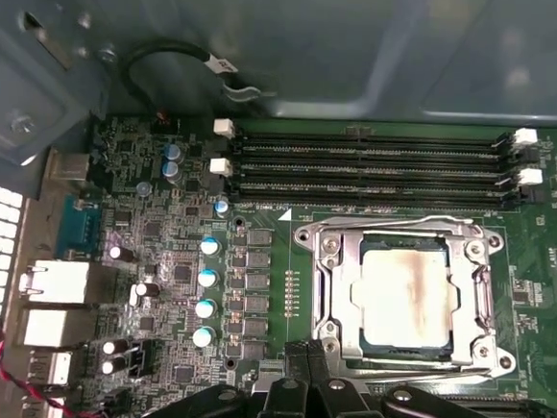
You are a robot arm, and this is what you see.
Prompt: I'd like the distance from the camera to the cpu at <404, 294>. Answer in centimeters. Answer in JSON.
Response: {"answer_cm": 17.3}

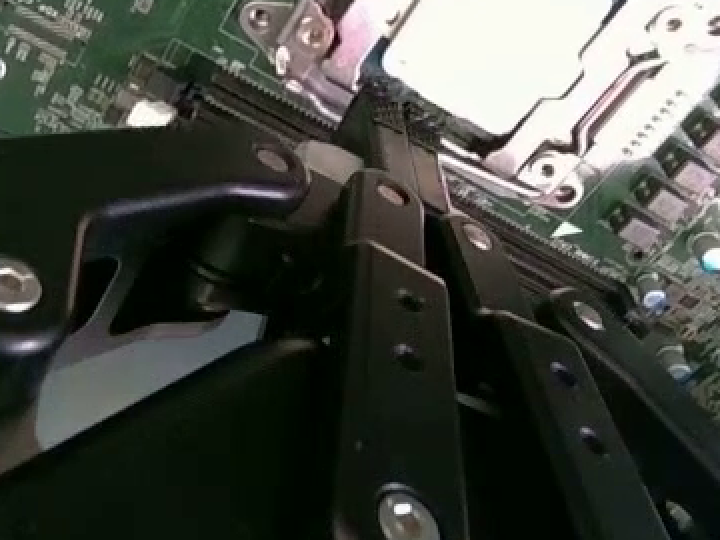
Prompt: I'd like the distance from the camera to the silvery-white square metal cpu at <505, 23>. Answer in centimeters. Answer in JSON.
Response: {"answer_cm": 17.8}

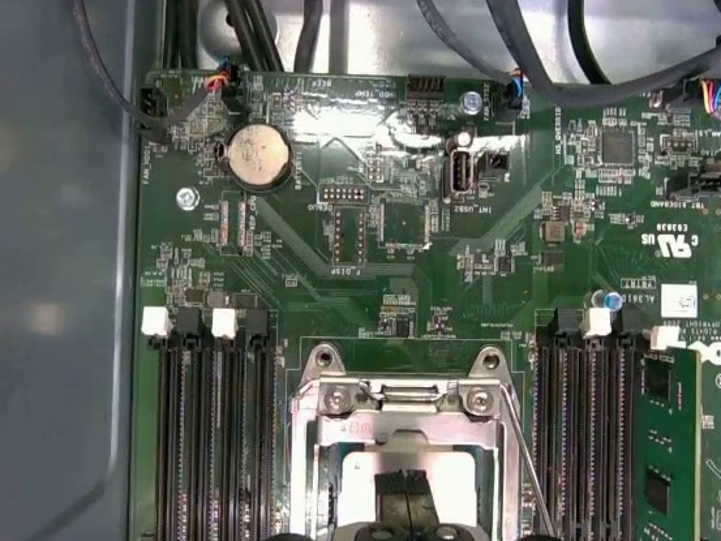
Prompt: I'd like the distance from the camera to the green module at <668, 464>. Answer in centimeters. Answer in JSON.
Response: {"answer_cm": 15.1}

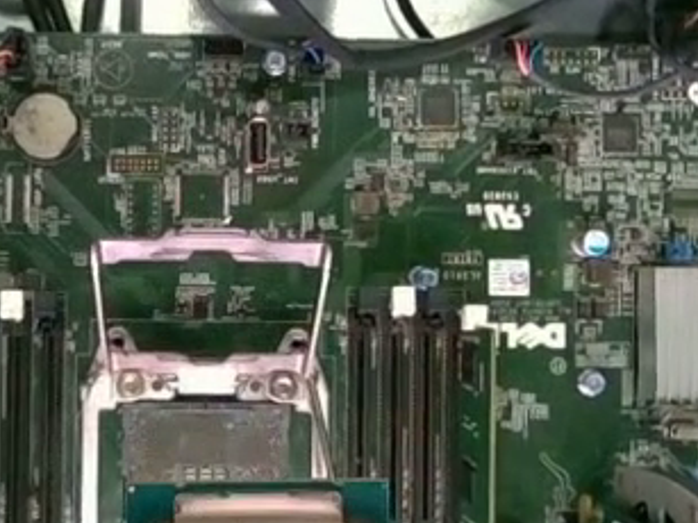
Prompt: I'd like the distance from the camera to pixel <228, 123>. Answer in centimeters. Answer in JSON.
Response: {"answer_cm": 27.8}

